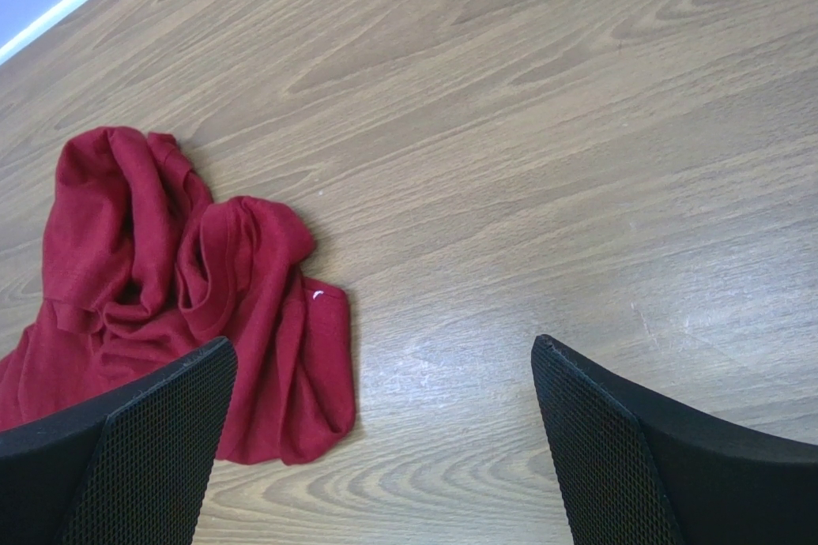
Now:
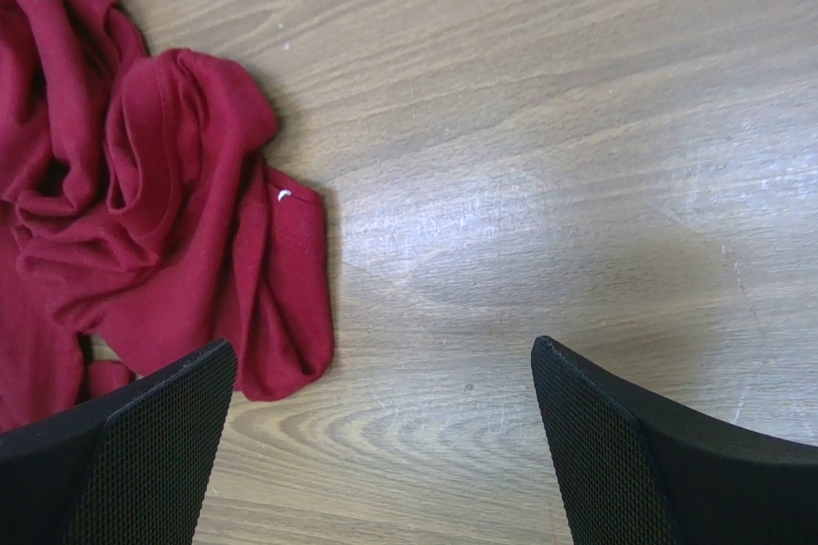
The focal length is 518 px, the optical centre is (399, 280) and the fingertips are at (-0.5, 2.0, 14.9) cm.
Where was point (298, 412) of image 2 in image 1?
[324, 474]
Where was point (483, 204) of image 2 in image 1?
[465, 291]
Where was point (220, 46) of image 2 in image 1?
[270, 194]
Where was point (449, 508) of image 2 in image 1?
[453, 541]
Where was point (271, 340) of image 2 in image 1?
[305, 407]
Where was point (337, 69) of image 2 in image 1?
[357, 206]
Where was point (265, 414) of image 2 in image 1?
[294, 480]
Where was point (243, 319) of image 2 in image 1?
[283, 391]
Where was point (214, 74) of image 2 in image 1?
[269, 211]
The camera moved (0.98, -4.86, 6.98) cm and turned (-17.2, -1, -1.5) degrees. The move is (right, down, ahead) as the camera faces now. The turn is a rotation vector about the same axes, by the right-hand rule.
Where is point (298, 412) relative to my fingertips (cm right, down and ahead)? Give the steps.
Match in image 1: (324, 474)
Lens distortion: small
Without the rotation = (324, 474) rotated by (17.2, 1, 1.5) degrees = (335, 308)
Parallax in y = 308 - 412 = -104 px
Pixels from centre = 308 - 280 = 28 px
Depth = (focal length · move down - pixels from centre · move ahead) / parallax = (518 · (-4.86) - 28 · 6.98) / (-104) = (-2517.48 - 195.44) / (-104) = -2712.92 / (-104) = 26.1 cm
Right of the camera = (x - centre x) · depth / focal length = (298 - 399) · 26.1 / 518 = -5.1 cm
Down from the camera = (y - centre y) · depth / focal length = (412 - 280) · 26.1 / 518 = 6.7 cm
From the fingertips = (right, down, depth) - fingertips = (-5.1, 6.7, 26.1) - (-0.5, 2.0, 14.9) = (-4.6, 4.7, 11.2) cm
Between the fingers? no
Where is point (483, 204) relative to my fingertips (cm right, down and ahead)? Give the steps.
Match in image 1: (465, 291)
Lens distortion: small
Without the rotation = (465, 291) rotated by (17.2, 1, 1.5) degrees = (479, 133)
Parallax in y = 133 - 204 = -71 px
Pixels from centre = 133 - 280 = -147 px
Depth = (focal length · move down - pixels from centre · move ahead) / parallax = (518 · (-4.86) - (-147) · 6.98) / (-71) = (-2517.48 - (-1026.06)) / (-71) = -1491.42 / (-71) = 21.0 cm
Right of the camera = (x - centre x) · depth / focal length = (483 - 399) · 21.0 / 518 = 3.4 cm
Down from the camera = (y - centre y) · depth / focal length = (204 - 280) · 21.0 / 518 = -3.1 cm
From the fingertips = (right, down, depth) - fingertips = (3.4, -3.1, 21.0) - (-0.5, 2.0, 14.9) = (3.9, -5.1, 6.1) cm
Between the fingers? no
